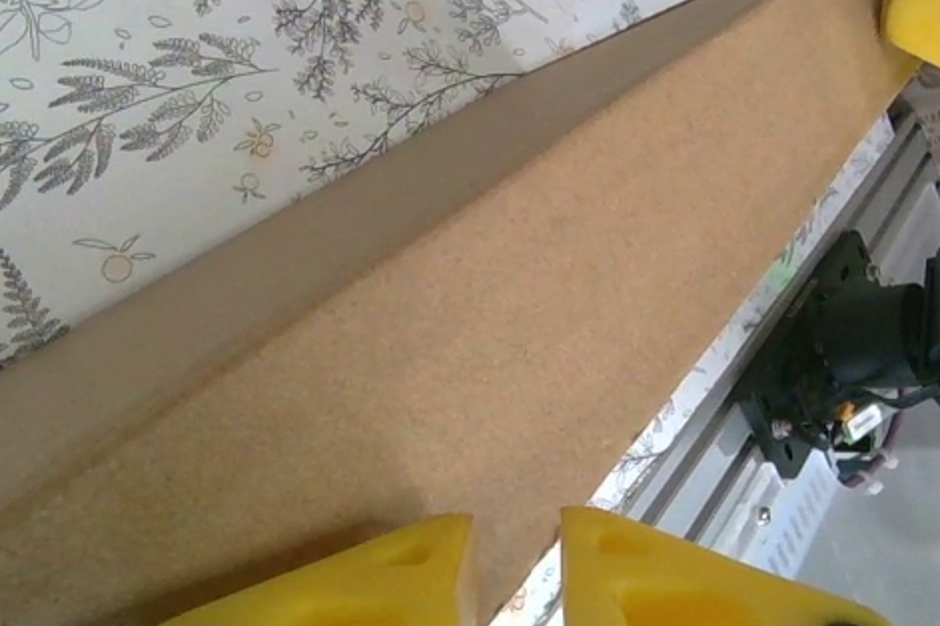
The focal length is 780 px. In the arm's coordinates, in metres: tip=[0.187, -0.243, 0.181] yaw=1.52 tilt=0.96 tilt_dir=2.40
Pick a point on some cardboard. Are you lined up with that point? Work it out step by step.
Cardboard: at (458, 329)
Where the gripper would land if lowered vertically: (109, 493)
Gap right in the picture ≈ 0.001 m
Gap up in the picture ≈ 0.028 m
Picture right, in the arm's axes = (cos(yaw), sin(yaw)) = (cos(1.52), sin(1.52)) = (0.051, 0.999)
Picture up, in the arm's axes = (-sin(yaw), cos(yaw)) = (-0.999, 0.051)
Move = gap right * picture right + gap up * picture up = 0.001 * (0.051, 0.999) + 0.028 * (-0.999, 0.051) = (-0.028, 0.002) m
Target = tip + move = (0.187, -0.243) + (-0.028, 0.002) = (0.159, -0.241) m
Distance to move = sqrt((-0.028)^2 + 0.002^2) = 0.028 m
Lined up (within 0.02 m)? 0.028 >= 0.02, so no
